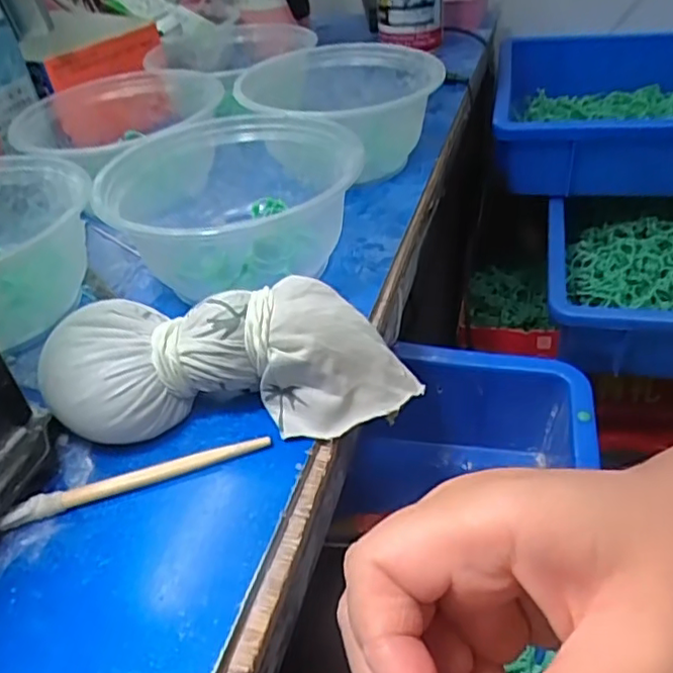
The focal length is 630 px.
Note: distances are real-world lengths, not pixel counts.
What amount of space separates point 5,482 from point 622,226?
593mm

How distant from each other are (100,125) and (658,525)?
17.78 inches

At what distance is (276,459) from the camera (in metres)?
0.248

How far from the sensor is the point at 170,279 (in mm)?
329

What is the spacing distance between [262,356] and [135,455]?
0.217ft

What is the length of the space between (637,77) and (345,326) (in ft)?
2.147

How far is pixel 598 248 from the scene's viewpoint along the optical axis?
24.12 inches

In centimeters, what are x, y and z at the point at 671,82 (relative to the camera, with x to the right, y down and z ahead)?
(38.6, -29.3, 73.1)

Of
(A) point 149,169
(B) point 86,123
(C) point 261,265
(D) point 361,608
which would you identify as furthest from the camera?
(B) point 86,123

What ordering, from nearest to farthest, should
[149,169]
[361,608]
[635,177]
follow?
[361,608] < [149,169] < [635,177]

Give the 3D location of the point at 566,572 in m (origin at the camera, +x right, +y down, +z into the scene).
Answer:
(0.054, 0.056, 0.149)

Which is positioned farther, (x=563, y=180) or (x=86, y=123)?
(x=563, y=180)

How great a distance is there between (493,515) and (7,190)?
0.332 m

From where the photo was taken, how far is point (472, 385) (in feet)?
1.268

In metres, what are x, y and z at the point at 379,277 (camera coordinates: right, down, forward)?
(0.023, -0.031, 0.337)

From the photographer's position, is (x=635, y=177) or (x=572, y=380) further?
(x=635, y=177)

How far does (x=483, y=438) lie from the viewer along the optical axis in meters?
0.413

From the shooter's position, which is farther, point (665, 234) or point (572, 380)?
point (665, 234)

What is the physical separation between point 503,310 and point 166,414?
0.482 m

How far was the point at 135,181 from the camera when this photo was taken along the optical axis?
0.365 m

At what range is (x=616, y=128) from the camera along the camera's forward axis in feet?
1.770

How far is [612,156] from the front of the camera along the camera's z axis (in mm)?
559

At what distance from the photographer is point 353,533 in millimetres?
370
